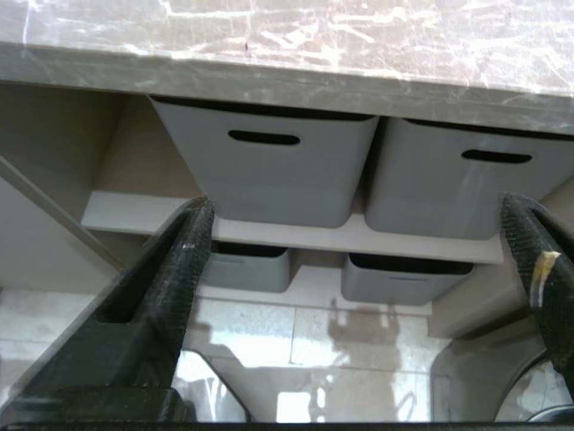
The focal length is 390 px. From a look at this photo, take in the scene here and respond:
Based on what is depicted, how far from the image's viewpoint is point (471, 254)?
2.096ft

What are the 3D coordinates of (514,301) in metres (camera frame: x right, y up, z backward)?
(0.400, -0.152, -0.640)

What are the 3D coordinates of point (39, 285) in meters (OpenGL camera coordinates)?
(-0.622, -0.178, -1.036)

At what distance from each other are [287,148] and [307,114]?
0.062 meters

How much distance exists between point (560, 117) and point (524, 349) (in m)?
0.456

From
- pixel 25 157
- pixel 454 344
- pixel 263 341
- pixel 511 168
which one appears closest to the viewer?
pixel 511 168

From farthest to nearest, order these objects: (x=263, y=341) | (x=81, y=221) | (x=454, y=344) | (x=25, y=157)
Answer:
1. (x=263, y=341)
2. (x=454, y=344)
3. (x=81, y=221)
4. (x=25, y=157)

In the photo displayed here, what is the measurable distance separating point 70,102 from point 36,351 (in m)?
0.704

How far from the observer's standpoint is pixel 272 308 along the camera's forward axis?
105.0 centimetres

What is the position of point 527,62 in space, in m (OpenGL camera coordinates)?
(0.168, 0.107, -0.254)

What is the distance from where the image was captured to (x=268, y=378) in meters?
0.968

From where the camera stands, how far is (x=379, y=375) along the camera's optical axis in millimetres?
959

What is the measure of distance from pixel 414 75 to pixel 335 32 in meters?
0.064

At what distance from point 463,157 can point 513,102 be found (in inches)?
7.09

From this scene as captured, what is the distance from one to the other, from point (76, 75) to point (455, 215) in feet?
1.657

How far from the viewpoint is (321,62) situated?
25.5cm

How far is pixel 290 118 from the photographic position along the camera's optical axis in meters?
0.395

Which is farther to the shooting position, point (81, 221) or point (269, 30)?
point (81, 221)

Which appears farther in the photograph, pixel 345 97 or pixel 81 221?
pixel 81 221

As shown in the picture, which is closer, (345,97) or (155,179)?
(345,97)

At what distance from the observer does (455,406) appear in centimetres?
76.2

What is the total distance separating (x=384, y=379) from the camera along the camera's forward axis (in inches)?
37.54

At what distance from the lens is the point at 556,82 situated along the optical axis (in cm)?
24.5
